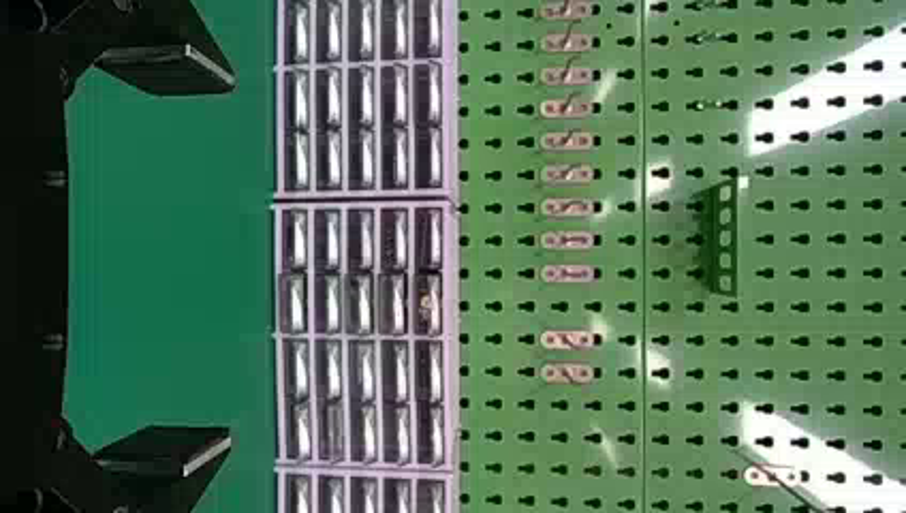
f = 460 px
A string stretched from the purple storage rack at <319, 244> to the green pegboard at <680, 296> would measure 0.520 meters.
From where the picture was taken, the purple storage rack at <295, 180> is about 0.579 meters away.
